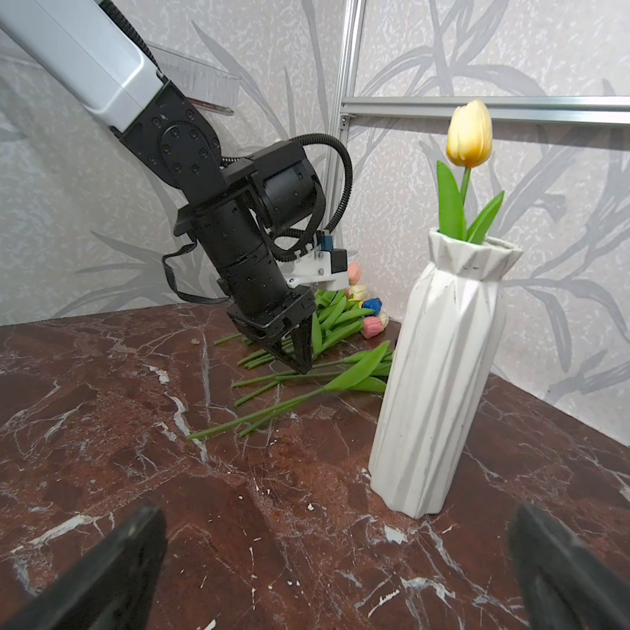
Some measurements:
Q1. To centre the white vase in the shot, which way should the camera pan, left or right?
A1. right

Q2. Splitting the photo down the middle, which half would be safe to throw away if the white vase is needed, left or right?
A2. left

